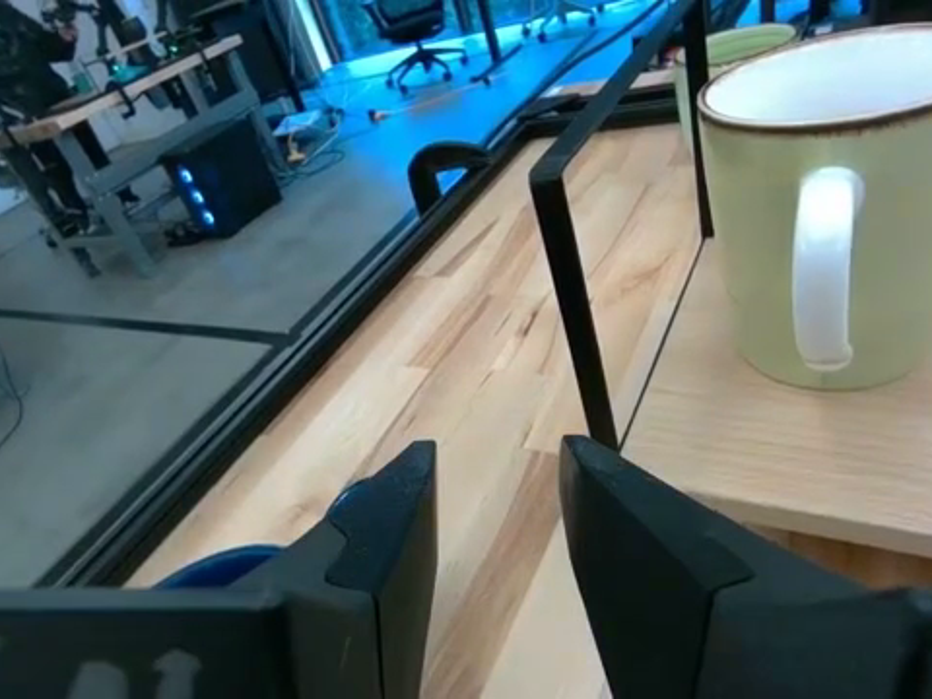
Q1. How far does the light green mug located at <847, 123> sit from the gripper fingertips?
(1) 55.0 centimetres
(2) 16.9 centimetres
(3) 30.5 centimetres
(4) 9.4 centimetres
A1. (2)

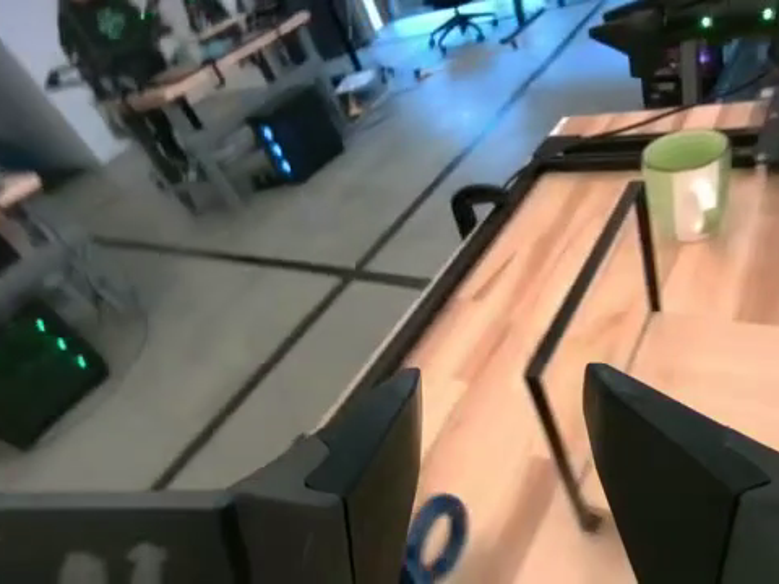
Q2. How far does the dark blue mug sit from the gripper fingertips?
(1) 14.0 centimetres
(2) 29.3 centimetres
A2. (2)

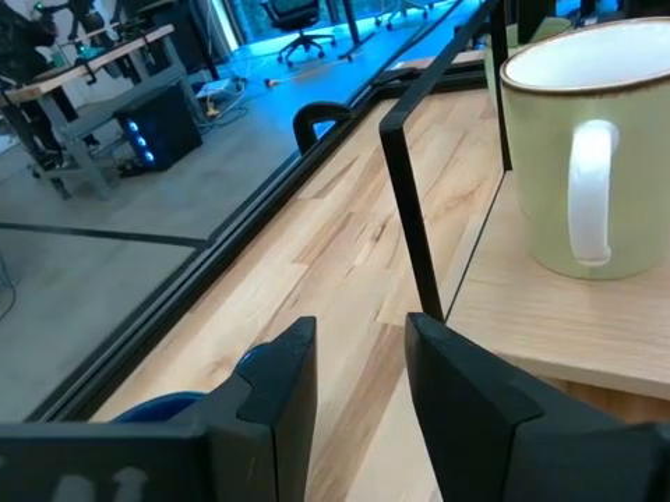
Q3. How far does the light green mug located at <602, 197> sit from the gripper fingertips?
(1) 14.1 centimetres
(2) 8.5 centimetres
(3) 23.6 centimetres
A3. (1)

